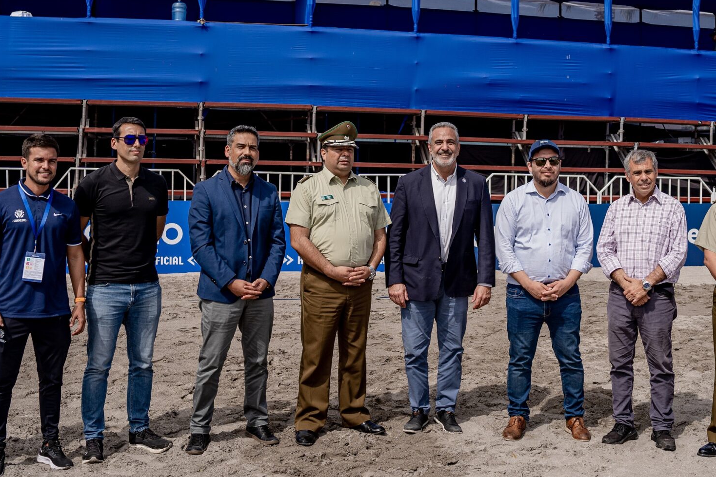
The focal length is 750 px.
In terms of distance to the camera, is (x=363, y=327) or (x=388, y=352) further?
(x=388, y=352)

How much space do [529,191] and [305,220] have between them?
4.95 feet

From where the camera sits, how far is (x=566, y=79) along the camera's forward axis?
1756 centimetres

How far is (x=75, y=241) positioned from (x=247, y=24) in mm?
13096

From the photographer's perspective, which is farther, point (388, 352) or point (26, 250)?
point (388, 352)

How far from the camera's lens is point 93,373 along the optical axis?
4558mm

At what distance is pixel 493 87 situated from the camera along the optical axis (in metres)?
17.3

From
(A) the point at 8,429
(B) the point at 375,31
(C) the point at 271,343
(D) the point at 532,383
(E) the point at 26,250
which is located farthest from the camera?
(B) the point at 375,31

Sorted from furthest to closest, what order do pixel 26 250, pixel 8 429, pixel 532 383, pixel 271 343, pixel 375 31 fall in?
pixel 375 31
pixel 271 343
pixel 532 383
pixel 8 429
pixel 26 250

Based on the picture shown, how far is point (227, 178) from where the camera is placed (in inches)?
187

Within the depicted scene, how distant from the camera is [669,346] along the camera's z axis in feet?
15.4

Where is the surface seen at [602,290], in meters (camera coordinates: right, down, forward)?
(3.56, 0.74, 10.92)

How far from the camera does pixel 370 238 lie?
4946 mm

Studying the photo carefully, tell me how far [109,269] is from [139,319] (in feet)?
1.17

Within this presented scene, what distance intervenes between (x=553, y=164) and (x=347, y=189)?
135cm

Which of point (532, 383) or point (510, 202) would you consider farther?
point (532, 383)

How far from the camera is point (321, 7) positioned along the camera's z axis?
735 inches

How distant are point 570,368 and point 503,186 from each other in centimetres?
1147

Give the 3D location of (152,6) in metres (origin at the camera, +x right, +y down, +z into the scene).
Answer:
(-5.01, -5.68, 18.24)

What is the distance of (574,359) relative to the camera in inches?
195

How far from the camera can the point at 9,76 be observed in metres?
15.9

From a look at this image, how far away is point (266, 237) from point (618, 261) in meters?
2.28

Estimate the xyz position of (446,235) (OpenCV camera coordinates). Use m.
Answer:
(0.59, -0.03, 5.00)
